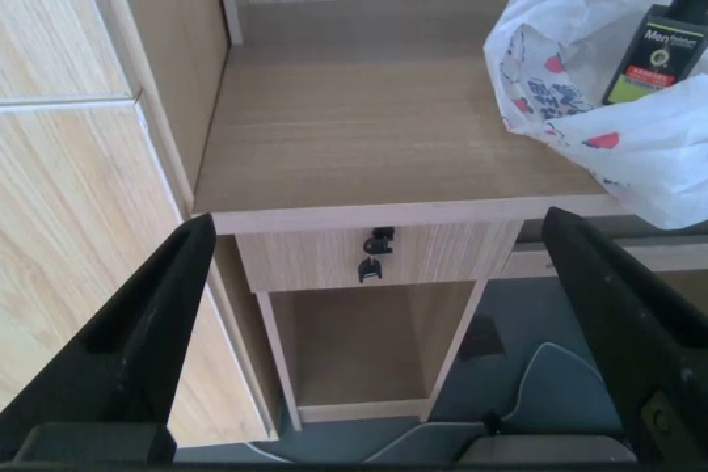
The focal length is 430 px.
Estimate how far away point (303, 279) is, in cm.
48.8
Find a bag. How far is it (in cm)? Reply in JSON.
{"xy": [658, 144], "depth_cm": 34.0}
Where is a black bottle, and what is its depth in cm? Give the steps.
Pixel: (675, 32)
Endpoints: (633, 37), (690, 69)
Size in pixels = √((690 − 633)² + (69 − 37)²) = 65 px
Real size ≈ 6.5 cm
Distance from the camera = focal length × real size ÷ size in pixels = 430 × 6.5 ÷ 65 = 43.0 cm
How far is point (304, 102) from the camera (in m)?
0.50
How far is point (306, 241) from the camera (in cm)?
43.8
